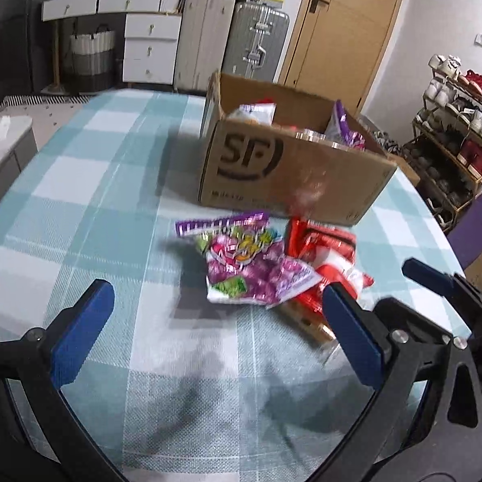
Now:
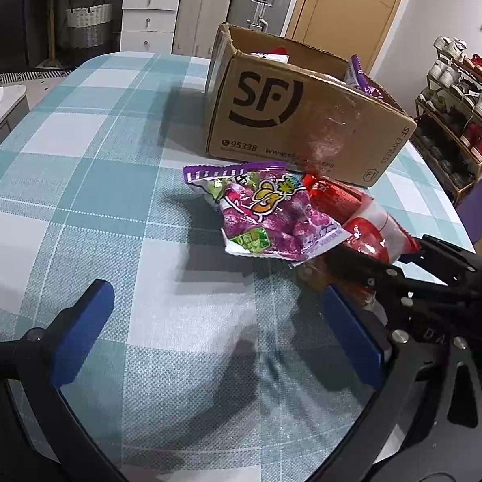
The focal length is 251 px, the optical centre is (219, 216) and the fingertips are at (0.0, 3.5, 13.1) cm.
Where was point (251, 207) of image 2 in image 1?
[233, 257]
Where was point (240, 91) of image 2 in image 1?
[226, 150]
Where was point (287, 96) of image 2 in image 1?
[269, 153]
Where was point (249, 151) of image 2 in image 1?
[236, 201]
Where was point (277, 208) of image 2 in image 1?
[255, 258]
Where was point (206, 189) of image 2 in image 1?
[195, 241]
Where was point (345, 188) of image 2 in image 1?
[324, 232]
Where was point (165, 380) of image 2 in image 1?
[160, 399]
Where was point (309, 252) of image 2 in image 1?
[282, 296]
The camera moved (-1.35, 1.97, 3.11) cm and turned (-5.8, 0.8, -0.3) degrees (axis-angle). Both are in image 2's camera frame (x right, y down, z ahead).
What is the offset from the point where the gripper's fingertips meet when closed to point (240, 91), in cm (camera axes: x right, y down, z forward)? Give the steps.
Same point in image 1: (226, 150)
Lens distortion: too large to triangulate
Estimated depth ≈ 18.6 cm
Right of the camera ≈ 1.7 cm
Down from the camera ≈ -10.2 cm
From the fingertips = (right, down, depth) - fingertips = (1.7, -10.2, 18.6) - (0.0, 3.5, 13.1) = (1.7, -13.7, 5.5) cm
Between the fingers? no
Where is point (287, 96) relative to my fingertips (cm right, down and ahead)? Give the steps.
Same point in image 1: (269, 153)
Lens distortion: too large to triangulate
Estimated depth ≈ 18.7 cm
Right of the camera ≈ 5.7 cm
Down from the camera ≈ -10.1 cm
From the fingertips = (right, down, depth) - fingertips = (5.7, -10.1, 18.7) - (0.0, 3.5, 13.1) = (5.7, -13.6, 5.6) cm
Between the fingers? no
